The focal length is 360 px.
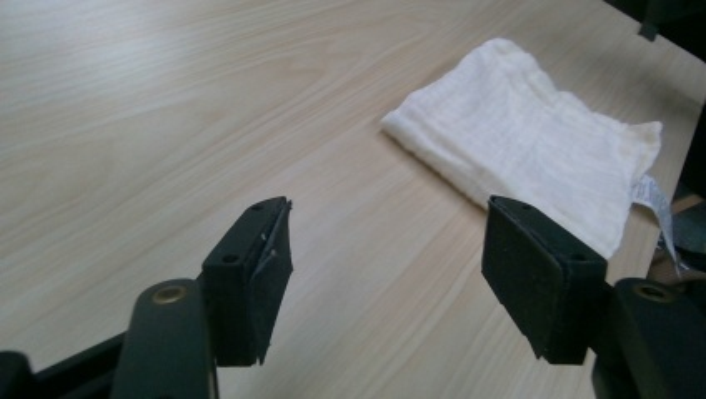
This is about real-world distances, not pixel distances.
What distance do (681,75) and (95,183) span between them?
54.3 centimetres

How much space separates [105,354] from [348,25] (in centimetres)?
28.1

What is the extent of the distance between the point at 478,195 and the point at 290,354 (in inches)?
5.24

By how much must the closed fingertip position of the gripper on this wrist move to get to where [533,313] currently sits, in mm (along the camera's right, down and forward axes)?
(29, 17, -36)

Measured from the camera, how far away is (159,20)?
9.24 inches

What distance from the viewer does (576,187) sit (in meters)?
0.212

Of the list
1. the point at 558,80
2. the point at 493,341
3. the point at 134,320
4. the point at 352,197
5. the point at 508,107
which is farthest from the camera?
the point at 558,80

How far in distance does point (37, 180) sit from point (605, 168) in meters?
0.313

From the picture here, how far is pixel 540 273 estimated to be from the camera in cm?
7.5

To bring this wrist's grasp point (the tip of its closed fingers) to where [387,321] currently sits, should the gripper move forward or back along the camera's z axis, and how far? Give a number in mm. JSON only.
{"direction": "forward", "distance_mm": 50}

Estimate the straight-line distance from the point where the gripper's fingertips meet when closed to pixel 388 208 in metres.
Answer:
0.085

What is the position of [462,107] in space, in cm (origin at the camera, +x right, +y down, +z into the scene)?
(6.9, -5.9, 22.9)

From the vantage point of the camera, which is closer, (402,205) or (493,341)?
(493,341)

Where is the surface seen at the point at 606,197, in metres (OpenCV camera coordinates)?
(0.148, -0.002, 0.209)

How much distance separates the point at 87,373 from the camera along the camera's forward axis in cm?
6.1

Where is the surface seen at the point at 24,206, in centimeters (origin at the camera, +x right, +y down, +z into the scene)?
(-14.0, 0.3, 15.2)

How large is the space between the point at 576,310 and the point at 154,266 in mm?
152

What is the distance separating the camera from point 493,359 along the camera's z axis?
0.166 meters

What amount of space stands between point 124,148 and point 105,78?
0.052m

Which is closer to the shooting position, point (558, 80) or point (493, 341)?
point (493, 341)

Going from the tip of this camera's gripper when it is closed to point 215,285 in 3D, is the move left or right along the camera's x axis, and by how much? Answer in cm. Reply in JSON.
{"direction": "left", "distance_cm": 3.6}

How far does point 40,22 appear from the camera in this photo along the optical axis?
8.25 inches

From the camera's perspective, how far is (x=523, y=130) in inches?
9.40

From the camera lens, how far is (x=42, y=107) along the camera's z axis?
0.180m

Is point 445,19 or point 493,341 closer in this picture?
point 493,341

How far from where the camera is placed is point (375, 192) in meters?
0.202

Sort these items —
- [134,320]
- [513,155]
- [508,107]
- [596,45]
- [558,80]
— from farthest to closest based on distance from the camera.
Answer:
[596,45], [558,80], [508,107], [513,155], [134,320]
